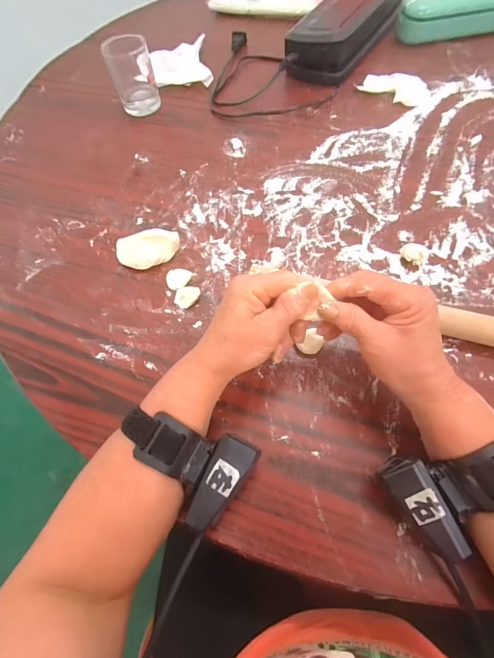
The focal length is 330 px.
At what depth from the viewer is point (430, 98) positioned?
1.667ft

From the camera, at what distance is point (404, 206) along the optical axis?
0.41 meters

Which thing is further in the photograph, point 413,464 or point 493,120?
point 493,120

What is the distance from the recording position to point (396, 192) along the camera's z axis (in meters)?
0.42

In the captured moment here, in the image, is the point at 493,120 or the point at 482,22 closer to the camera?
the point at 493,120

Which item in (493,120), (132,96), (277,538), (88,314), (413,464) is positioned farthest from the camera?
(132,96)

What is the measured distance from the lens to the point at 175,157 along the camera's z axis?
1.585ft

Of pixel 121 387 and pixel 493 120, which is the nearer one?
pixel 121 387

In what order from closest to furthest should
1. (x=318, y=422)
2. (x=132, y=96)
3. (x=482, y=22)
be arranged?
(x=318, y=422), (x=132, y=96), (x=482, y=22)

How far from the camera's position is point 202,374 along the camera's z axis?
247mm

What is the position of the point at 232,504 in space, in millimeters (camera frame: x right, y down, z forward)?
(-12, 144, 271)

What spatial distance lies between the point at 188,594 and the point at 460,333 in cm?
43.5

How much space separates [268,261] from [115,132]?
1.176 feet

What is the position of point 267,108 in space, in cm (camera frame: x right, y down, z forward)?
(3.4, -35.6, 53.1)

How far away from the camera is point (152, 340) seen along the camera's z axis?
0.34 metres

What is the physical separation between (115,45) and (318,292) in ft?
1.74

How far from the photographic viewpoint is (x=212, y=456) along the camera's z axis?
0.25 m

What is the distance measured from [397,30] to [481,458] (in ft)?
2.40

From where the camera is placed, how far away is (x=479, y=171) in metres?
0.43

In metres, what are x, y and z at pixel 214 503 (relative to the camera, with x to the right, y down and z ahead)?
(-0.023, 0.127, 0.239)

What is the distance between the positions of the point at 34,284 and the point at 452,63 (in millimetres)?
737

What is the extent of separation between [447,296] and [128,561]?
0.37 metres

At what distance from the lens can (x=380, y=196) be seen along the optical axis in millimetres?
419
